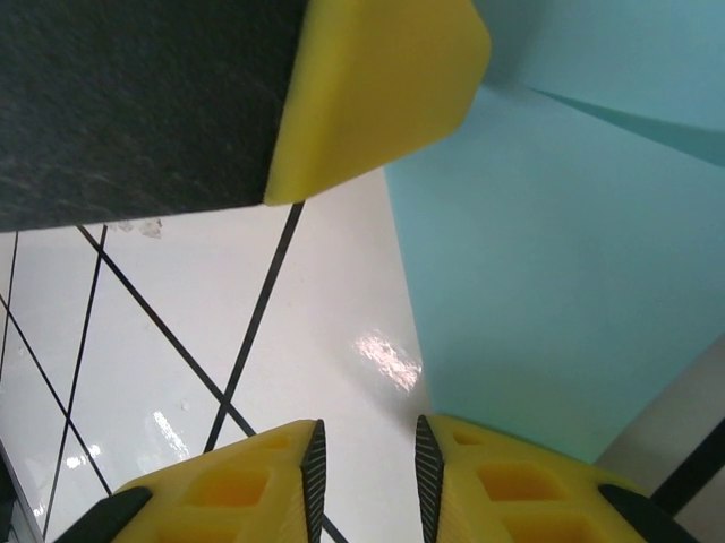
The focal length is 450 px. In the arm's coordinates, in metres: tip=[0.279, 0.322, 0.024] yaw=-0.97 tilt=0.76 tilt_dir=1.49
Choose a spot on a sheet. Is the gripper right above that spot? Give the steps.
Sheet: pixel (544, 249)
Going straight down, the gripper lands at: (406, 422)
Offset right in the picture ≈ 0.032 m
Offset up in the picture ≈ 0.038 m
Picture right, in the arm's axes = (cos(yaw), sin(yaw)) = (cos(-0.97), sin(-0.97)) = (0.565, -0.825)
Picture up, in the arm's axes = (-sin(yaw), cos(yaw)) = (0.825, 0.565)
Move = offset right × picture right + offset up × picture up = 0.032 × (0.565, -0.825) + 0.038 × (0.825, 0.565) = (0.049, -0.005) m
Goal = tip + move = (0.279, 0.322) + (0.049, -0.005) = (0.328, 0.317) m
Distance to move = √(0.049² + (-0.005)²) = 0.049 m
Lined up (within 0.02 m)? 0.049 ≥ 0.02, so no
